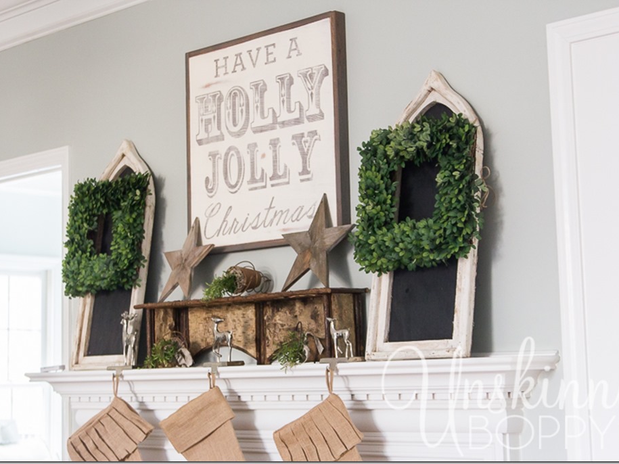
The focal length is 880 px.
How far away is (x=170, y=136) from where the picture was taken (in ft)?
9.02

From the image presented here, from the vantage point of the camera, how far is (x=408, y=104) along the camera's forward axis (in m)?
2.20

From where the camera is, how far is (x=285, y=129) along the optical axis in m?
2.45

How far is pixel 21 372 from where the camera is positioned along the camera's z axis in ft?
20.5

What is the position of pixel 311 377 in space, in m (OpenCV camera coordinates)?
(0.00, 0.36, 2.17)

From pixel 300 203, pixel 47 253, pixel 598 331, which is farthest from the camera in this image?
pixel 47 253

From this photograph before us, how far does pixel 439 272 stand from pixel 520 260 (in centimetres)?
19

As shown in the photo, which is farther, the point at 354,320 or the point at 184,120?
the point at 184,120

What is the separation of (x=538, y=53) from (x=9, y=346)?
507cm

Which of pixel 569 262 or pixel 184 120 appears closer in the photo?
pixel 569 262

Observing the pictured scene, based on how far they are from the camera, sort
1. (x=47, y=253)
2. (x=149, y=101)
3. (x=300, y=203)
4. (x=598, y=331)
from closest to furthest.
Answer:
1. (x=598, y=331)
2. (x=300, y=203)
3. (x=149, y=101)
4. (x=47, y=253)

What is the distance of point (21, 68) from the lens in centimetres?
322

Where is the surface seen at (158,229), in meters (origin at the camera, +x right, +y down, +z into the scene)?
(-0.47, -0.01, 2.73)

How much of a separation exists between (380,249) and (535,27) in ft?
2.06

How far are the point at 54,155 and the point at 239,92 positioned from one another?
0.85m

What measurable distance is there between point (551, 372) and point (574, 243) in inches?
11.5

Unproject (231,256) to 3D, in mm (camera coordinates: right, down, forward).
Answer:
(-224, 71, 2541)

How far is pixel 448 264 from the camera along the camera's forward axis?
2062mm

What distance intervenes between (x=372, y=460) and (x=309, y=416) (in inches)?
7.5

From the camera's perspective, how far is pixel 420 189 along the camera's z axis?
84.2 inches

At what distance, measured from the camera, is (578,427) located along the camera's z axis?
1.93 meters

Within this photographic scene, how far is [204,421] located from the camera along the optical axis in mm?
2300

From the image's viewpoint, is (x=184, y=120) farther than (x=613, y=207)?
Yes
